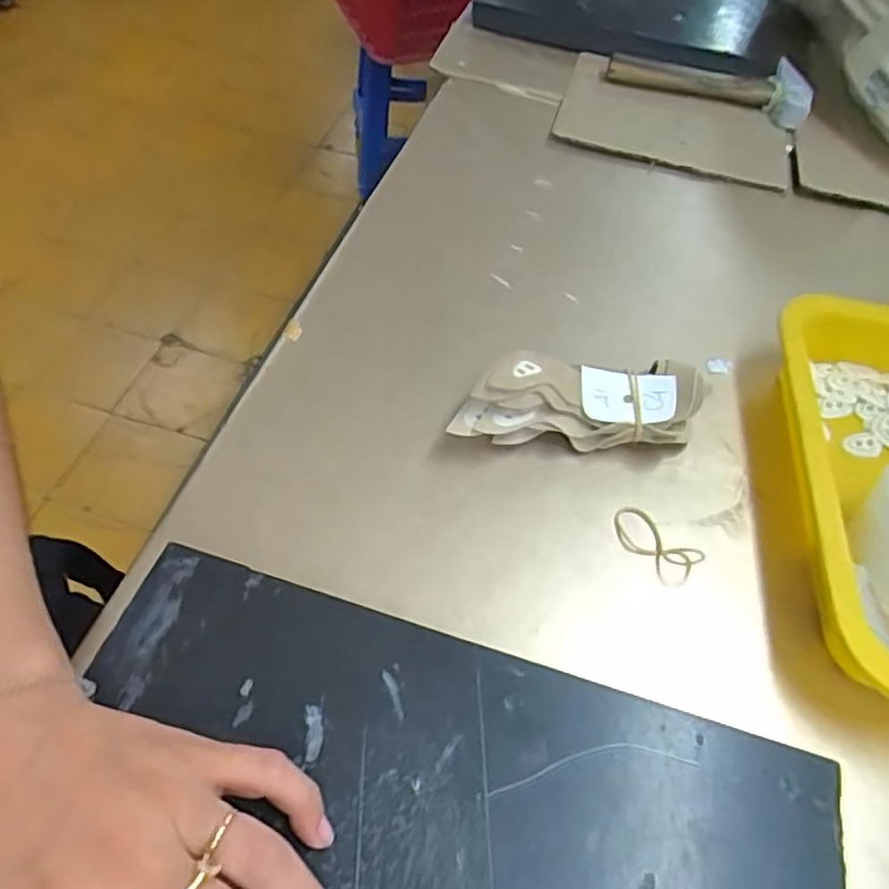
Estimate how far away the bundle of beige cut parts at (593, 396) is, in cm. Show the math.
Opposite edges: (464, 399), (697, 413)
Actual span across the view ≈ 13.4 cm
Apparent span = sqrt((697 - 464)^2 + (413 - 399)^2) = 233 px
Focal length ≈ 690 px
Depth = focal length * actual span / apparent span = 690 * 13.4 / 233 = 39.7 cm
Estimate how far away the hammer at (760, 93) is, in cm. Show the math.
Opposite edges: (612, 55), (811, 109)
Actual span across the view ≈ 19.9 cm
Apparent span = sqrt((811 - 612)^2 + (109 - 55)^2) = 206 px
Depth = focal length * actual span / apparent span = 690 * 19.9 / 206 = 66.7 cm
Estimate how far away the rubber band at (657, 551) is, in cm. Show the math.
Opposite edges: (612, 519), (691, 573)
Actual span across the view ≈ 5.0 cm
Apparent span = sqrt((691 - 612)^2 + (573 - 519)^2) = 96 px
Depth = focal length * actual span / apparent span = 690 * 5.0 / 96 = 35.9 cm
